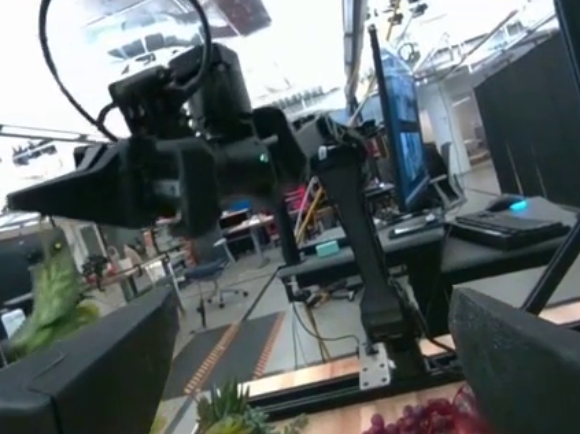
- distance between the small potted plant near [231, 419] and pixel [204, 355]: 124 inches
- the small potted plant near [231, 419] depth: 25 inches
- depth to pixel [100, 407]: 3 inches
